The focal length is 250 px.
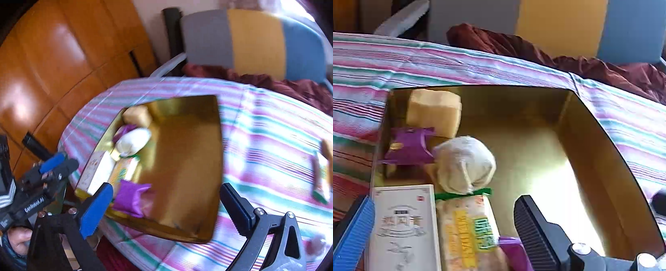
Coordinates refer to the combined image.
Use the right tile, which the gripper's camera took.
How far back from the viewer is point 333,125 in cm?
29.4

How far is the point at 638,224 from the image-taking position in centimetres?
24.3

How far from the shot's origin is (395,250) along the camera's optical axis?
153 mm

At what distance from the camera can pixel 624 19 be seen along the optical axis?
917 mm

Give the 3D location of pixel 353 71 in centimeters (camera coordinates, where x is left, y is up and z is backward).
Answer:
(27.5, 12.4, -40.1)

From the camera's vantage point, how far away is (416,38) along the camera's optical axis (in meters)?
0.969

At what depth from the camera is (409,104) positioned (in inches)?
11.02

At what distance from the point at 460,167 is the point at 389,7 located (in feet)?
4.164

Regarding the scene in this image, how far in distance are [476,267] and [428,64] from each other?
1.286 ft

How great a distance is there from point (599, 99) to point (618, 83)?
0.438ft

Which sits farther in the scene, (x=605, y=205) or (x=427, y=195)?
(x=605, y=205)

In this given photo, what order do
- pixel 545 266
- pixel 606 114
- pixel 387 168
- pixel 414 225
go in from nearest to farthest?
1. pixel 545 266
2. pixel 414 225
3. pixel 387 168
4. pixel 606 114

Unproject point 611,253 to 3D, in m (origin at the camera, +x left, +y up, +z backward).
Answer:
(-0.135, -0.132, -0.240)

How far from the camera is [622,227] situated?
0.880 feet

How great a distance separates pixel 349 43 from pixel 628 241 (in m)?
0.672

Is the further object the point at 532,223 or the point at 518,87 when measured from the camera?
the point at 518,87

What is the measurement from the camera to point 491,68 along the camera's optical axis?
0.486 meters

